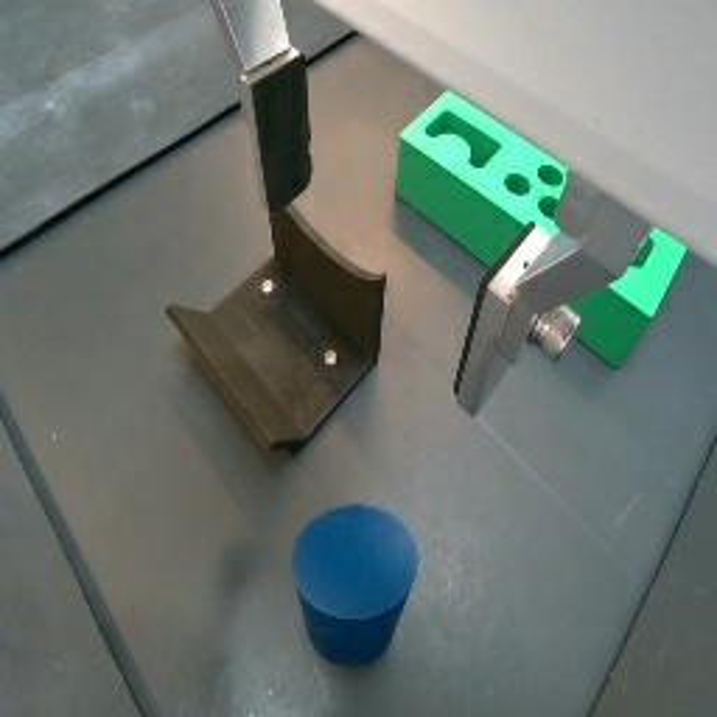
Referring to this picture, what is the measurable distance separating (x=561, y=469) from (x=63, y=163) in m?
0.474

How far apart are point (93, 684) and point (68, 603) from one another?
1.62 inches

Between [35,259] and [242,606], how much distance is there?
1.012 ft

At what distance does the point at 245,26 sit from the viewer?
0.426 ft

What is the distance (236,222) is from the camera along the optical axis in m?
0.411

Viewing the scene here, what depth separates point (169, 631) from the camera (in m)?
0.260

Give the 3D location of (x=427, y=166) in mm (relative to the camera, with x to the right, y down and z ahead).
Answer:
(68, -127, 385)

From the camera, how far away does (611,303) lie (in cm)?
32.0

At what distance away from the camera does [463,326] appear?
1.188ft

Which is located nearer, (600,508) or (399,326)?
(600,508)

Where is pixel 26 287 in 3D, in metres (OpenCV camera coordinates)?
(-0.281, -0.046, 0.375)

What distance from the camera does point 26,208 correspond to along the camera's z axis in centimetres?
39.4

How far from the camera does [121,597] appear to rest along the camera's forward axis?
10.55 inches

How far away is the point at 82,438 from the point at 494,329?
1.010 feet

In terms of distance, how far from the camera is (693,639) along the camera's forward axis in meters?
0.235

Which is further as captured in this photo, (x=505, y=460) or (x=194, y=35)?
(x=194, y=35)

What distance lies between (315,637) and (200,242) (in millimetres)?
285

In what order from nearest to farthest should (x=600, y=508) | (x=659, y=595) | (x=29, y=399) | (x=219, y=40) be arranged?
(x=659, y=595) < (x=600, y=508) < (x=29, y=399) < (x=219, y=40)

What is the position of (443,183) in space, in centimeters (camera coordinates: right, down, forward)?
(8.2, -11.5, 38.1)

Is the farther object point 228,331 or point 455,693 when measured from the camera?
point 228,331

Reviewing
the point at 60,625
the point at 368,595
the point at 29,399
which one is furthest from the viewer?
the point at 29,399

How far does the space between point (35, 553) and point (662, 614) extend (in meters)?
0.371

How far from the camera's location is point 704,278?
0.386 metres
